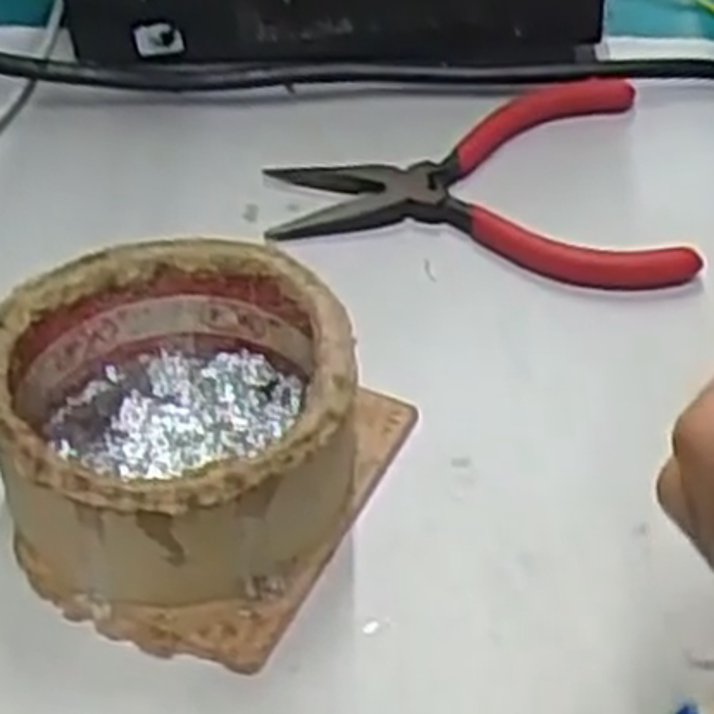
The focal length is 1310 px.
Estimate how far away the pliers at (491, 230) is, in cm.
40.8
